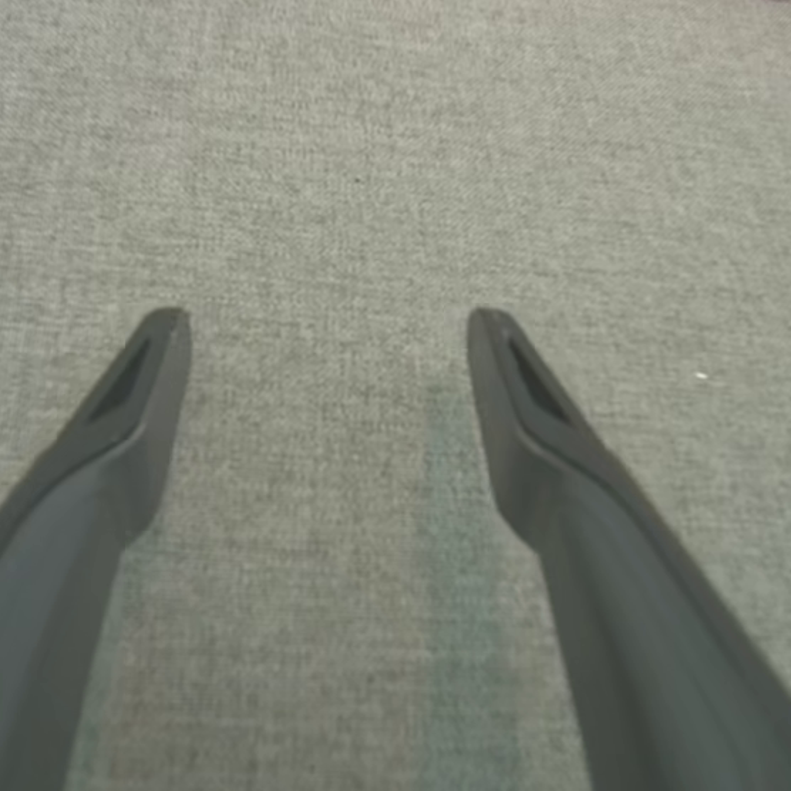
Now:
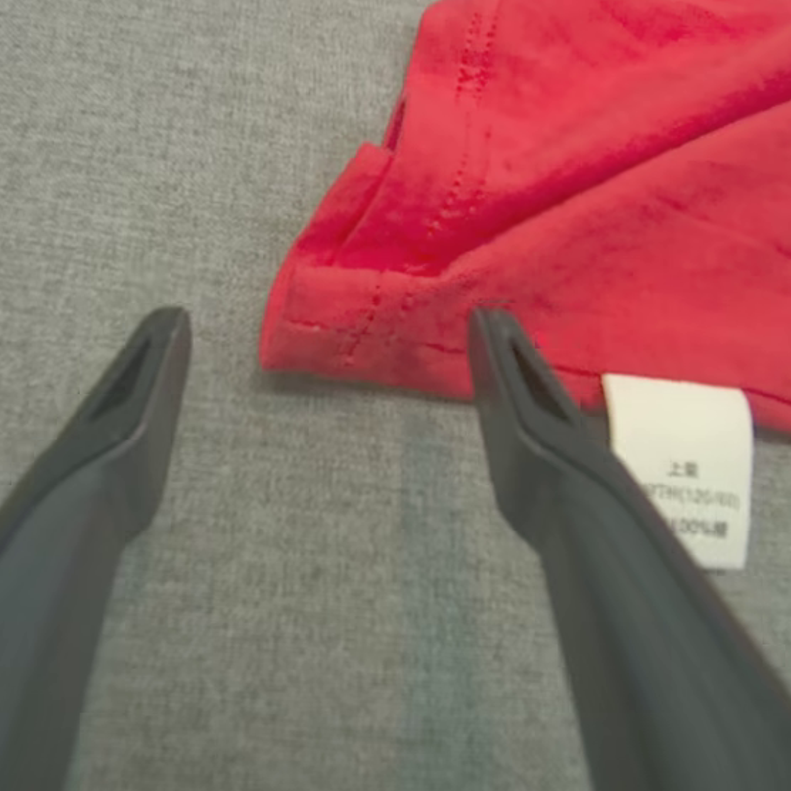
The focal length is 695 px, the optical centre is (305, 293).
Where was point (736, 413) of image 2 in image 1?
moved
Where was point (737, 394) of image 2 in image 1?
moved
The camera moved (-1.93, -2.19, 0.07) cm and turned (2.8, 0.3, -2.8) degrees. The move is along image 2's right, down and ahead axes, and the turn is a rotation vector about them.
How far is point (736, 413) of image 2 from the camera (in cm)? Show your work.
Match in image 1: it moved, so can't triangulate
Estimated depth: about 12.0 cm
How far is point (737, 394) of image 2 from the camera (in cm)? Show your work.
Match in image 1: it moved, so can't triangulate
Estimated depth: about 12.4 cm
